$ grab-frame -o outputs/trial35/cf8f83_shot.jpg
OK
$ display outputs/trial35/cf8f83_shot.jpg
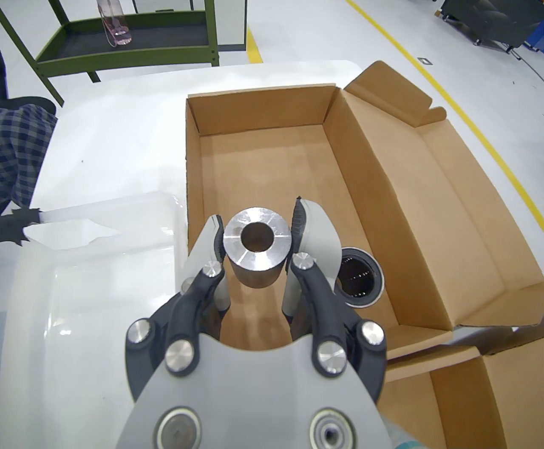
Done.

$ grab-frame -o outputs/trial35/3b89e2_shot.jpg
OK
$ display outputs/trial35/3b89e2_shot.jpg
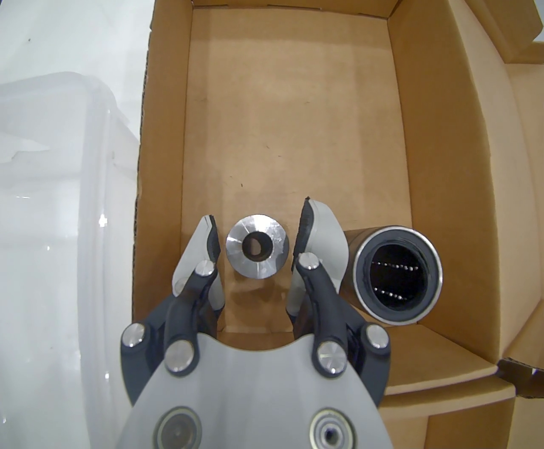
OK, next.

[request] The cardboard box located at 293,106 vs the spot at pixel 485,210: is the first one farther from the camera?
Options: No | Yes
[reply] Yes
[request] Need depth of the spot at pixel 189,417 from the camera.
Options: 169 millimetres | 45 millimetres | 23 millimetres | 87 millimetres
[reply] 45 millimetres
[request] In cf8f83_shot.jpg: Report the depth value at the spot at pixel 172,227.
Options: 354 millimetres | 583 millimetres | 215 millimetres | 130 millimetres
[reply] 215 millimetres
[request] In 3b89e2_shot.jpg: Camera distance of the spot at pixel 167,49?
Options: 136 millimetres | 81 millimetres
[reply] 136 millimetres
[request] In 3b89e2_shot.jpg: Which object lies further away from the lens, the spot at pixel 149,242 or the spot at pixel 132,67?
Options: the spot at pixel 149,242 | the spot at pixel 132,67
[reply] the spot at pixel 132,67
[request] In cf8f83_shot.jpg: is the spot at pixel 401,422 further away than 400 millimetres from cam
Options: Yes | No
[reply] No
